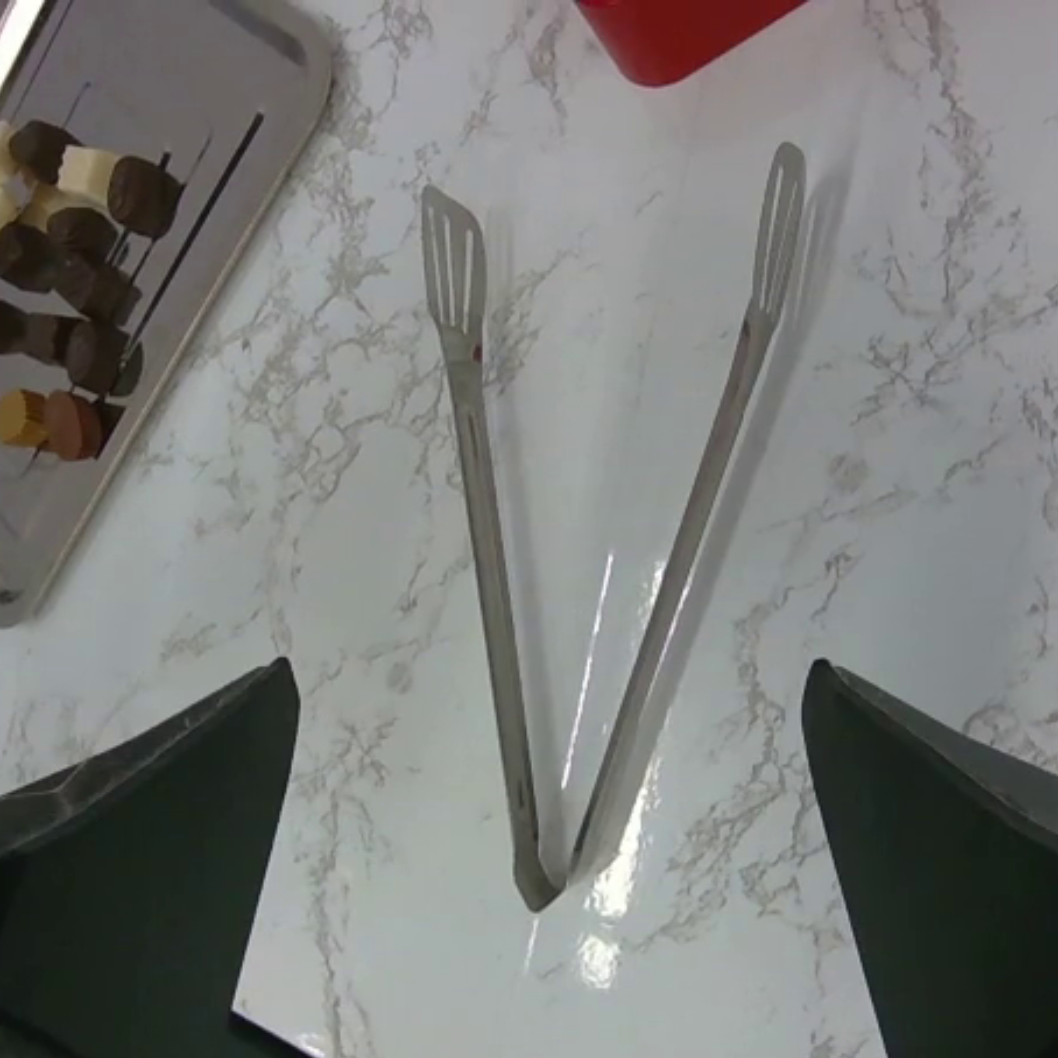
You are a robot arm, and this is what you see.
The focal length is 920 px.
Q1. Is the width of the chocolate at <145, 192> above 2 centimetres?
A1. Yes.

Q2. between the tray at <213, 87> and the red box at <662, 40> which is further from camera
Reply in plain English.
A2. The farther one is the tray.

